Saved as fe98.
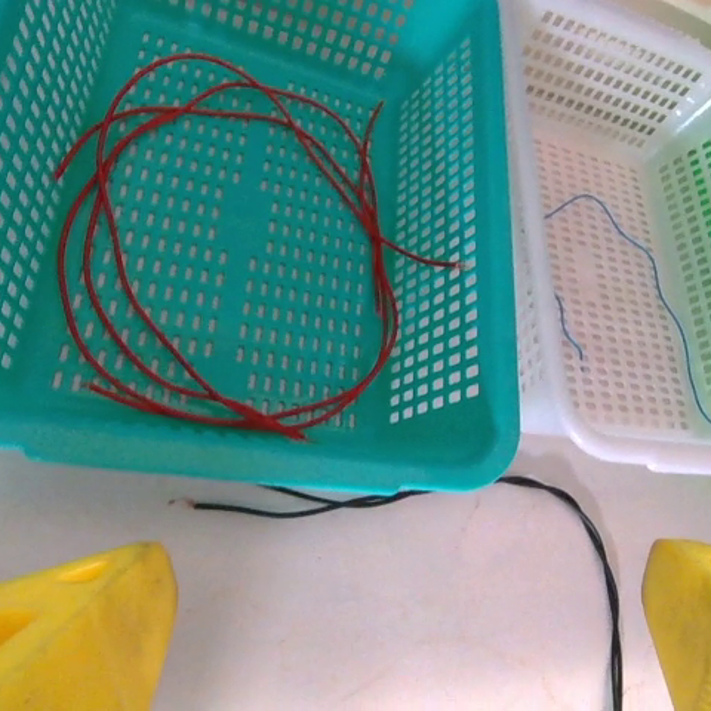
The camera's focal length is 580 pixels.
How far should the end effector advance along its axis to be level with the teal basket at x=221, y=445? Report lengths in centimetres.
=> 11 cm.
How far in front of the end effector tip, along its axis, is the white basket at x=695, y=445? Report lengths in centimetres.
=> Roughly 21 cm.
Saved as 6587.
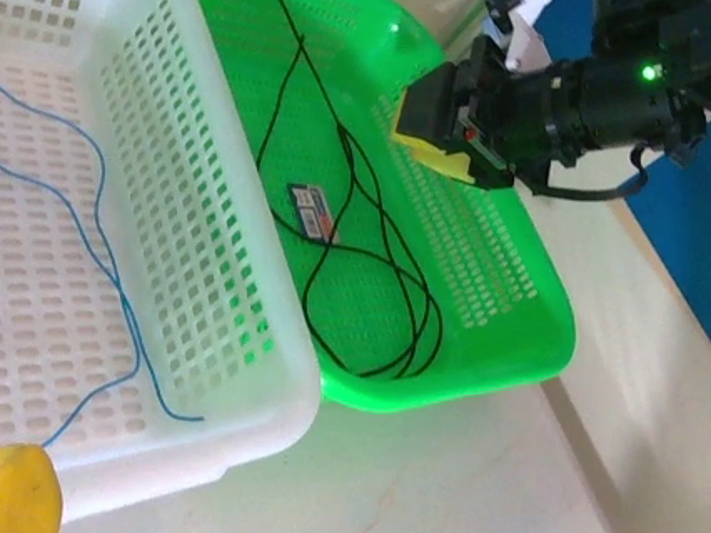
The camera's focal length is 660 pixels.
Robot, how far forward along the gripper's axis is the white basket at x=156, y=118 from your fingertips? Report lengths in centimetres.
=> 33 cm ahead.
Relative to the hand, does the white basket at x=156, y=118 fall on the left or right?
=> The white basket at x=156, y=118? left.
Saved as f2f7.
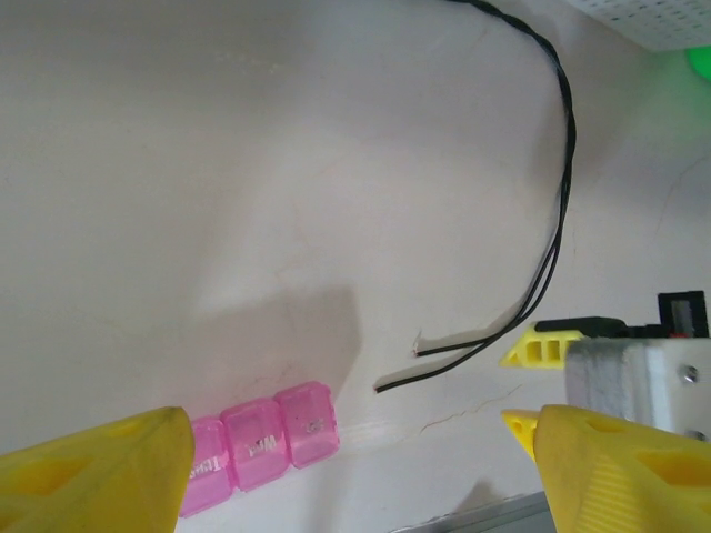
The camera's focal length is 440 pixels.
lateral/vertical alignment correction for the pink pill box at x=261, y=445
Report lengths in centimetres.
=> 5 cm left and 10 cm down in the tool frame.
